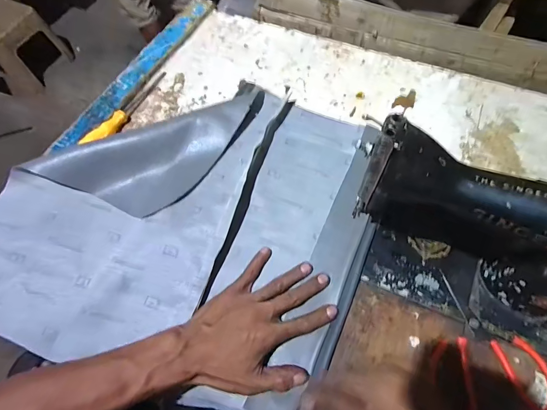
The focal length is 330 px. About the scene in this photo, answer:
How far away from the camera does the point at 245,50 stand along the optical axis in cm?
62.8

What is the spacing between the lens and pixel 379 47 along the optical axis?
2.219 ft

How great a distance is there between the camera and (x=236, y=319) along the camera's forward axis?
1.240ft

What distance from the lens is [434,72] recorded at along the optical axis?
1.846 feet

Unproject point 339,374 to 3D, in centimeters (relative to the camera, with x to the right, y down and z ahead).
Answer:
(7.7, 19.3, 37.8)

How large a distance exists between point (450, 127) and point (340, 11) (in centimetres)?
34.5

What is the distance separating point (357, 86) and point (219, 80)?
253mm

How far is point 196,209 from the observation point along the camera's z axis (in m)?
0.459

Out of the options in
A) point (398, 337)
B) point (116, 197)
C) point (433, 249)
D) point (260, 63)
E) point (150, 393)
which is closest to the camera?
point (150, 393)

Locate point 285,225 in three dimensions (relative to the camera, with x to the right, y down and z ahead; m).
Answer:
(0.018, 0.028, 0.464)

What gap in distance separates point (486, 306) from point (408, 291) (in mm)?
97

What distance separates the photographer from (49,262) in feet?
1.504

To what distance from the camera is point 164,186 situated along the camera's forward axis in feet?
1.593

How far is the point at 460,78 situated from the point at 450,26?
0.425 ft

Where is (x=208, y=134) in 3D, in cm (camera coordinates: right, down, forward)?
(-9.9, -11.1, 51.5)

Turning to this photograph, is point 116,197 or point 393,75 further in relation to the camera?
point 393,75

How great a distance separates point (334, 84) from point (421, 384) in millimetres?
473

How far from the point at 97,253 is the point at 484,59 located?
0.759 metres

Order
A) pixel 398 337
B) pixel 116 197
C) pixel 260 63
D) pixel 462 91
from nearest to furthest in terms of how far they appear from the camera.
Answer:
1. pixel 398 337
2. pixel 116 197
3. pixel 462 91
4. pixel 260 63

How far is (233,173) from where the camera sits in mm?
490

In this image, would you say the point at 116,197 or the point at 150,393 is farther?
the point at 116,197

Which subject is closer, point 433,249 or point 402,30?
point 433,249

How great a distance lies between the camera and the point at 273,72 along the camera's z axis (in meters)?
0.598
